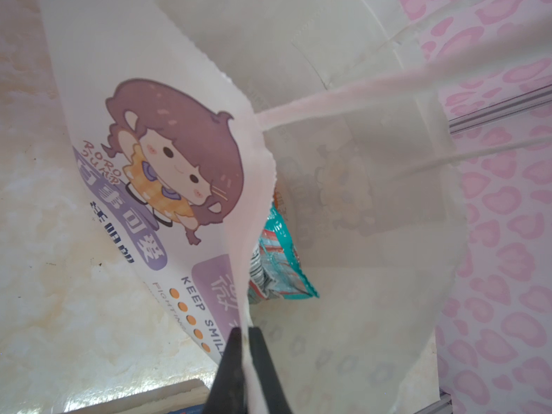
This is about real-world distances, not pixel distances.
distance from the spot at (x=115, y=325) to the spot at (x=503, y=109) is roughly 99 centimeters
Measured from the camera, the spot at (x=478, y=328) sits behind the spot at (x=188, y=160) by 64 centimeters.
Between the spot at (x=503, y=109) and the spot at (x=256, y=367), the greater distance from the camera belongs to the spot at (x=503, y=109).
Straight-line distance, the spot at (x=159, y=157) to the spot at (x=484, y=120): 94 centimeters.
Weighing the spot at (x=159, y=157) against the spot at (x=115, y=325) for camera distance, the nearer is the spot at (x=159, y=157).
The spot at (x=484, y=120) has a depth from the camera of 75 centimeters.
